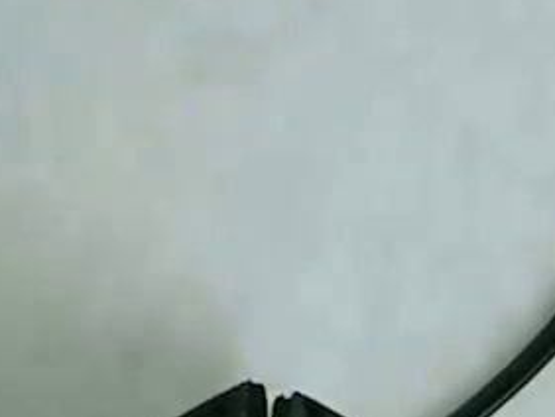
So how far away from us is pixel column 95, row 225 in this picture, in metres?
0.155m
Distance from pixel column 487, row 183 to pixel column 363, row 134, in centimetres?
2.5cm
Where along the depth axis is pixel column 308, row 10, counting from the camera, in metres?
0.166m
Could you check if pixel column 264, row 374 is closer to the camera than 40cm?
yep
